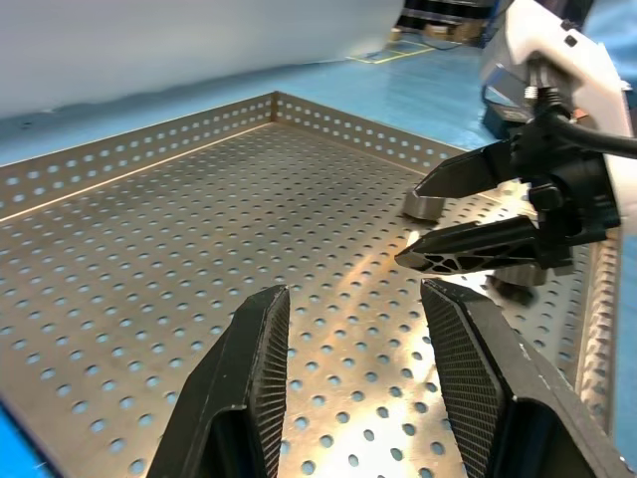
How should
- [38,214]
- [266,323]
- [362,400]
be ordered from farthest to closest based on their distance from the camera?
[38,214] → [362,400] → [266,323]

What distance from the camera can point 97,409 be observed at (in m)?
0.188

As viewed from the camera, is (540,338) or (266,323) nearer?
(266,323)

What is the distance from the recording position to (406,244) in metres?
0.322

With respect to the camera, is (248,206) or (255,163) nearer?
(248,206)

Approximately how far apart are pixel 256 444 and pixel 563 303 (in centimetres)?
28.6

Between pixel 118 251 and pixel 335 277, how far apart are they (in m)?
0.156

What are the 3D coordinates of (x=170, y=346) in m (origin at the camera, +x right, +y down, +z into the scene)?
(-0.084, 0.059, 0.223)

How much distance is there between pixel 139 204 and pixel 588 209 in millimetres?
312

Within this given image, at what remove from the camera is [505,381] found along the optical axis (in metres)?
0.065

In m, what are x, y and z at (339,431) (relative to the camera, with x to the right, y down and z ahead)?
(0.010, 0.093, 0.192)

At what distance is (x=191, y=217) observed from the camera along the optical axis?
1.049 ft

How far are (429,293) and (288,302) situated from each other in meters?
0.038

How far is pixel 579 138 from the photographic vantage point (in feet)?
0.485

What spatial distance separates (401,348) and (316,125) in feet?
1.070

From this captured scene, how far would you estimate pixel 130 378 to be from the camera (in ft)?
0.665

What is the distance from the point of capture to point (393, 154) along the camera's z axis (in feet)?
1.457

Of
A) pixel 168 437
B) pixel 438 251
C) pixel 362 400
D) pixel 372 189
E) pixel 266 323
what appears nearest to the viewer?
pixel 168 437

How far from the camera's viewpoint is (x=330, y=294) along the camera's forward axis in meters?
0.268

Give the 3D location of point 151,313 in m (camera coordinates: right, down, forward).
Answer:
(-0.102, 0.044, 0.240)

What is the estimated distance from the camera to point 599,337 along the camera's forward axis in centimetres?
25.0

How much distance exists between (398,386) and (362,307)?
0.062 meters

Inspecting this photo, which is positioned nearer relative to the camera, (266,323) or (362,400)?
(266,323)
